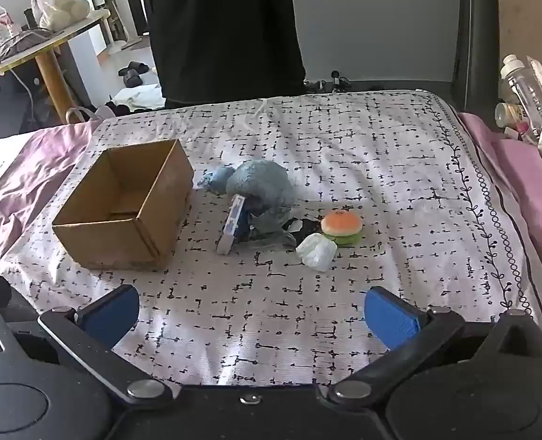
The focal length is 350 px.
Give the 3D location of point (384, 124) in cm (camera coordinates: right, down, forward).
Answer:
(23.5, -19.3, 67.6)

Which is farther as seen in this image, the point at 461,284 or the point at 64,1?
the point at 64,1

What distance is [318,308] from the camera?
0.420 meters

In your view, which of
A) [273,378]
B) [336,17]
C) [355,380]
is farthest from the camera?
[336,17]

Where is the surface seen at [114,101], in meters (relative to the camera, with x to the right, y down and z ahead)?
(-1.004, -0.762, 2.011)

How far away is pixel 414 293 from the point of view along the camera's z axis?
0.416m

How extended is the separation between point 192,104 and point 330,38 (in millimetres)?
901

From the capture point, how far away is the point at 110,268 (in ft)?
1.617

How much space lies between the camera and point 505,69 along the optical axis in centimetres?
63.3

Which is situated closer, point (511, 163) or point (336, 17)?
point (511, 163)

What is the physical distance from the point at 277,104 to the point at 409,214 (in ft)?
1.411

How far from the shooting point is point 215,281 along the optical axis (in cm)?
46.5

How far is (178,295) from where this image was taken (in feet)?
1.494

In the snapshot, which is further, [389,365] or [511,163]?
[511,163]

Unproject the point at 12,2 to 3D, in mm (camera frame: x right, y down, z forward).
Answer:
(-1432, -1212, 1278)

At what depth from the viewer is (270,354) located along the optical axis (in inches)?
15.07

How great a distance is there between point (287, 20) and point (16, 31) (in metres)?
0.995

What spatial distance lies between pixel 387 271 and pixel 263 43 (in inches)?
32.84

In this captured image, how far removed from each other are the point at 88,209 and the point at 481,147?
0.736 metres

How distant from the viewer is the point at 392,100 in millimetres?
742

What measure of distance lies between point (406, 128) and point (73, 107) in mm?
1207

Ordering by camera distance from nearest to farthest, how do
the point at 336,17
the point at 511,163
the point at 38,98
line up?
the point at 511,163
the point at 38,98
the point at 336,17

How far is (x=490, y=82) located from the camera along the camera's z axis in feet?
2.259
